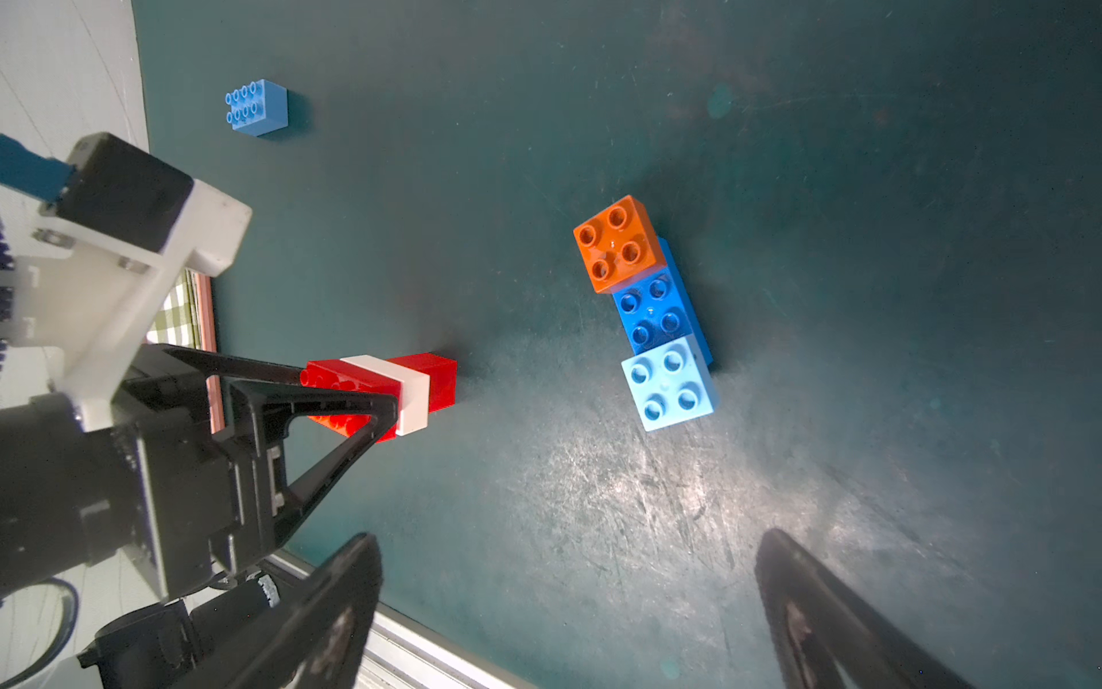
### Is the light-blue brick seen at (667, 382) small enough across to fit a 0.06 m opening? Yes or no?
Yes

### Compute the depth of the orange brick seen at (617, 244) in camera coordinates. Tell me briefly.
Approximately 0.178 m.

### How far away from the viewer does the loose blue brick seen at (256, 108) sit? Tell me briefly.
Approximately 0.358 m.

